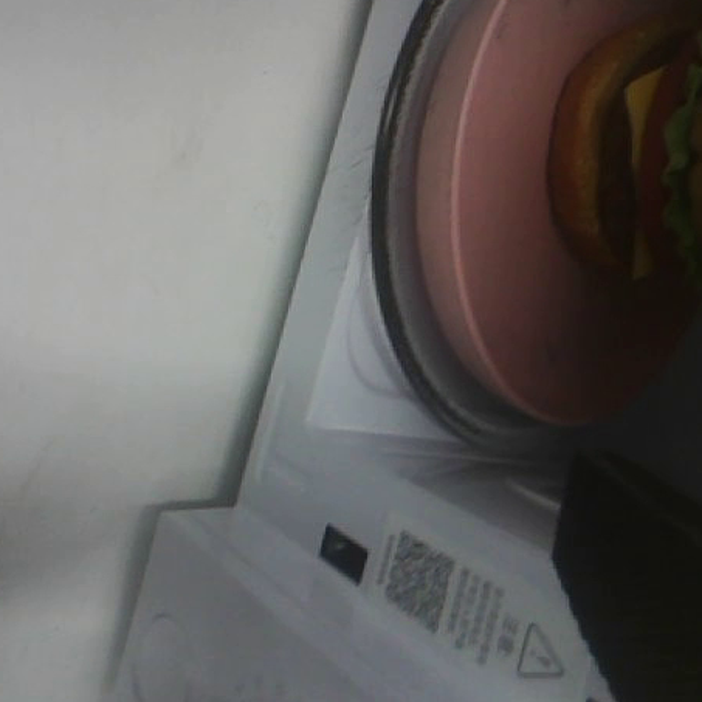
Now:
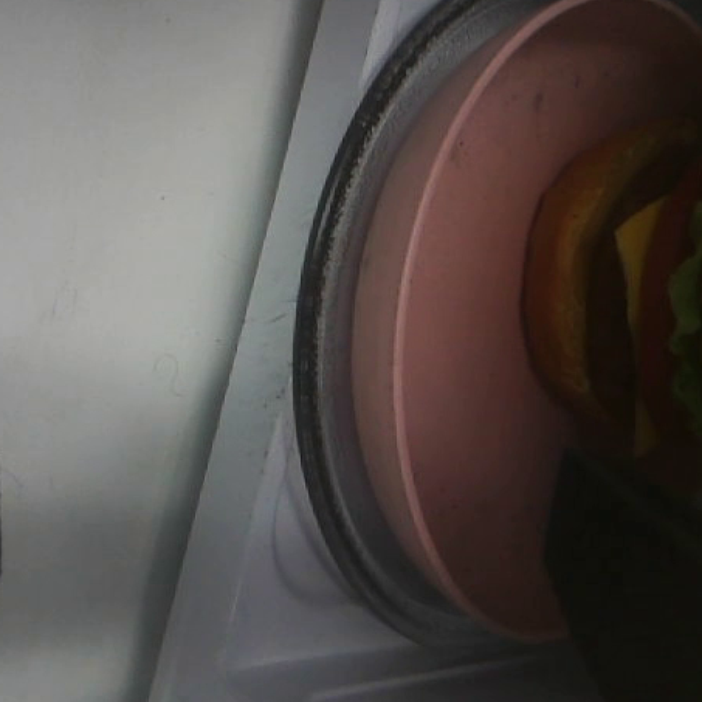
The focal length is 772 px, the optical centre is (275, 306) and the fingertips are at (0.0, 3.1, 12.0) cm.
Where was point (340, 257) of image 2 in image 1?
[409, 111]
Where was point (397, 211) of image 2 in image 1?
[457, 68]
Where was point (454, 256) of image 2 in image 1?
[495, 124]
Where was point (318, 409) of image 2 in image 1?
[387, 231]
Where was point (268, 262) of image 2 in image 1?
[349, 121]
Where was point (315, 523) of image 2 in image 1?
[382, 327]
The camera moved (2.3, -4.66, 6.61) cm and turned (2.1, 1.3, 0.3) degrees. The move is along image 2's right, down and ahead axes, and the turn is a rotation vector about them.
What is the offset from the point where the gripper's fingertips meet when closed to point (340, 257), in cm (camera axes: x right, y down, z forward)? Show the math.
Same point in image 1: (409, 111)
Lens distortion: small
With the camera's turn undone = (409, 111) rotated by (-2.1, -1.3, -0.3) degrees = (389, 141)
Shift in y = 141 - 257 = -116 px
Pixels from centre = 141 - 306 = -165 px
Depth = (focal length * move down - pixels from centre * move ahead) / shift = (772 * (-4.66) - (-165) * 6.61) / (-116) = (-3597.52 - (-1090.65)) / (-116) = -2506.87 / (-116) = 21.6 cm
Right of the camera = (x - centre x) * depth / focal length = (340 - 275) * 21.6 / 772 = 1.8 cm
Down from the camera = (y - centre y) * depth / focal length = (257 - 306) * 21.6 / 772 = -1.4 cm
From the fingertips = (right, down, depth) - fingertips = (1.8, -1.4, 21.6) - (0.0, 3.1, 12.0) = (1.8, -4.5, 9.6) cm
Between the fingers? no
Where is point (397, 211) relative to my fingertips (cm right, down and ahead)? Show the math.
Same point in image 1: (457, 68)
Lens distortion: small
With the camera's turn undone = (457, 68) rotated by (-2.1, -1.3, -0.3) degrees = (436, 99)
Shift in y = 99 - 211 = -112 px
Pixels from centre = 99 - 306 = -207 px
Depth = (focal length * move down - pixels from centre * move ahead) / shift = (772 * (-4.66) - (-207) * 6.61) / (-112) = (-3597.52 - (-1368.27)) / (-112) = -2229.25 / (-112) = 19.9 cm
Right of the camera = (x - centre x) * depth / focal length = (397 - 275) * 19.9 / 772 = 3.1 cm
Down from the camera = (y - centre y) * depth / focal length = (211 - 306) * 19.9 / 772 = -2.4 cm
From the fingertips = (right, down, depth) - fingertips = (3.1, -2.4, 19.9) - (0.0, 3.1, 12.0) = (3.1, -5.5, 7.9) cm
Between the fingers? no
